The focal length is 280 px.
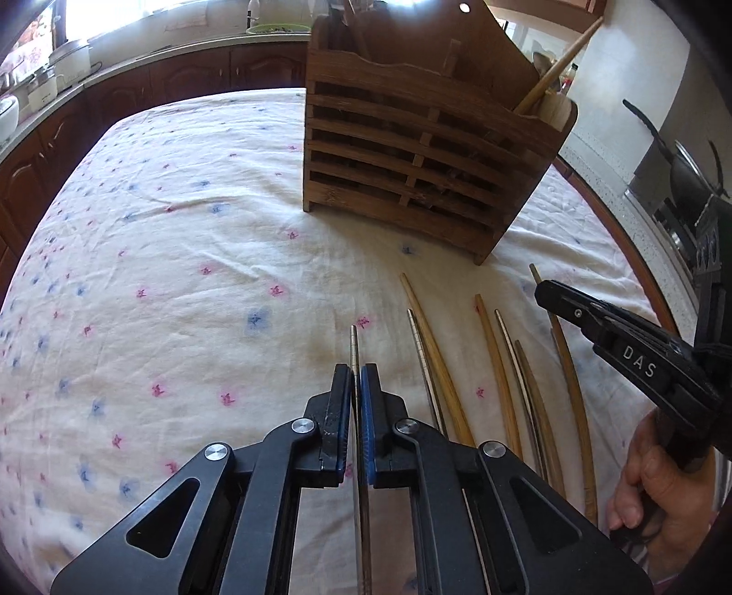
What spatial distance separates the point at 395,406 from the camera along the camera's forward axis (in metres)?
0.09

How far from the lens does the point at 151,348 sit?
0.12 metres

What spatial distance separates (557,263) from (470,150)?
0.17m

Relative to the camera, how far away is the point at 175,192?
18.7 cm

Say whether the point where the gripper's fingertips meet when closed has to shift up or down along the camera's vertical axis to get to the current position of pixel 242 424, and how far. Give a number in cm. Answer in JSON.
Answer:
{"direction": "down", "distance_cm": 2.2}

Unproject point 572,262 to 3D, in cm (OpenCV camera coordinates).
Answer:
(22.9, -4.0, 22.6)

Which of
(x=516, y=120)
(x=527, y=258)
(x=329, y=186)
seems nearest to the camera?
(x=516, y=120)

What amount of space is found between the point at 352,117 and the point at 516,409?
0.19 metres

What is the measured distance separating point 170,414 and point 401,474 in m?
0.11

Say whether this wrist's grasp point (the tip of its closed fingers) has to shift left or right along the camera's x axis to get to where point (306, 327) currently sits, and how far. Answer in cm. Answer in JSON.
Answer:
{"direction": "left", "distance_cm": 2.3}

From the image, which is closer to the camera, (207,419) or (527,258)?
(207,419)

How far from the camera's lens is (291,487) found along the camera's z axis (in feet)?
0.20

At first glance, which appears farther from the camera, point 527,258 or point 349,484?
point 527,258

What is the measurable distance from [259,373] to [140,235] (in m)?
0.14

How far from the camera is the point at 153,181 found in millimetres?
194

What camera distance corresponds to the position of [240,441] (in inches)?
4.28

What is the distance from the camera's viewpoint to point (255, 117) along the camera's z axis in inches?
10.90

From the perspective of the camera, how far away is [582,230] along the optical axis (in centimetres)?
27.4

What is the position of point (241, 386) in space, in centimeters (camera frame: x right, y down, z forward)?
(-5.2, 4.1, 12.3)

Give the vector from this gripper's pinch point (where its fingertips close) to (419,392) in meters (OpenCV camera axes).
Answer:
(0.034, 0.012, 0.005)

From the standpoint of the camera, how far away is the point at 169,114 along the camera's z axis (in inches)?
10.95

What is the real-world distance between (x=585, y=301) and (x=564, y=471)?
10.9cm

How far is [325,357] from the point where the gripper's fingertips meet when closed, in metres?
0.02

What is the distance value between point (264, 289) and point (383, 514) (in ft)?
0.43

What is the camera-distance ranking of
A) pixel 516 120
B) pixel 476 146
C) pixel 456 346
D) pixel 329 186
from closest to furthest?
pixel 516 120
pixel 476 146
pixel 456 346
pixel 329 186

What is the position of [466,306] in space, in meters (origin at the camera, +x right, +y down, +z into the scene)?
(0.073, 0.004, 0.171)
